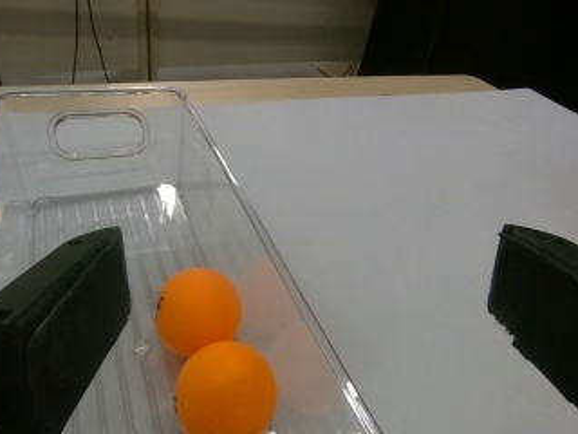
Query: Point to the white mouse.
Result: I can't spot any white mouse.
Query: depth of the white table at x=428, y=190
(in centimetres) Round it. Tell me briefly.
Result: The white table at x=428, y=190 is at a depth of 34 cm.
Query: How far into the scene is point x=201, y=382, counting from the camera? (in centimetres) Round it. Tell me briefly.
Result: Relative to the camera, point x=201, y=382 sits at a depth of 14 cm.
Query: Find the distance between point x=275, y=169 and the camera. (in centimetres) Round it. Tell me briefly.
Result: The distance from the camera to point x=275, y=169 is 32 cm.
